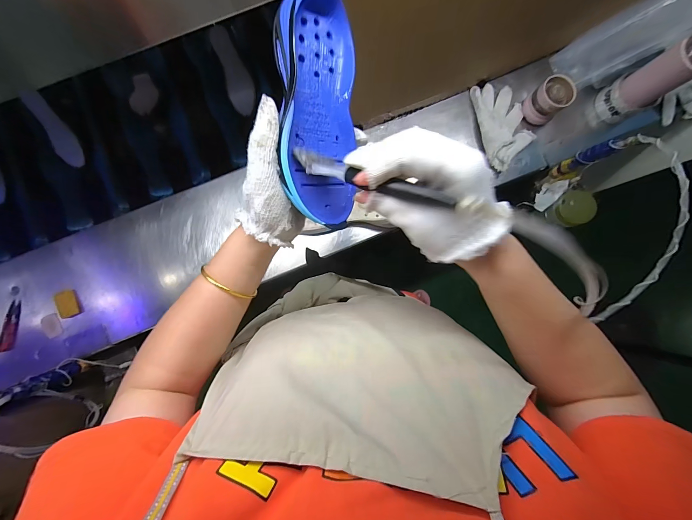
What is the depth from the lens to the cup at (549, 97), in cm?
60.8
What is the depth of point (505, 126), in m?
0.620
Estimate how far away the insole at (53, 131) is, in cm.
64.7
